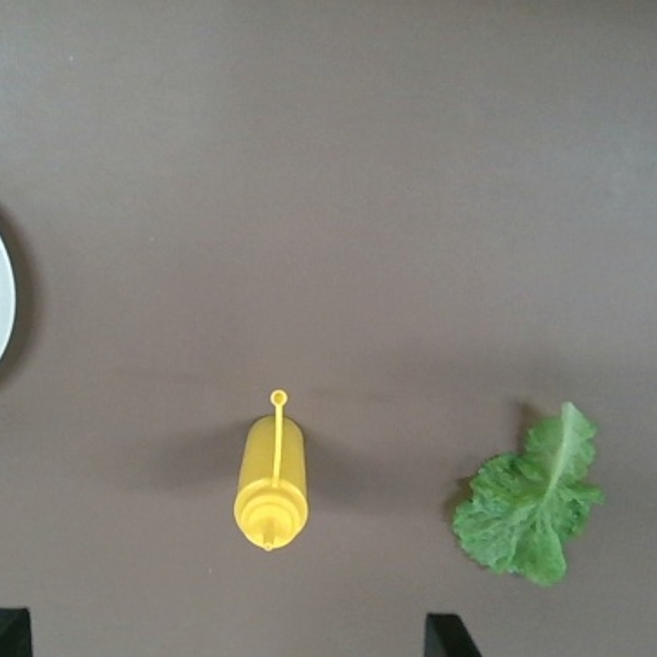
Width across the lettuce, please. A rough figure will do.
105 millimeters
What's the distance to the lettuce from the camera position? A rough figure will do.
559 millimeters
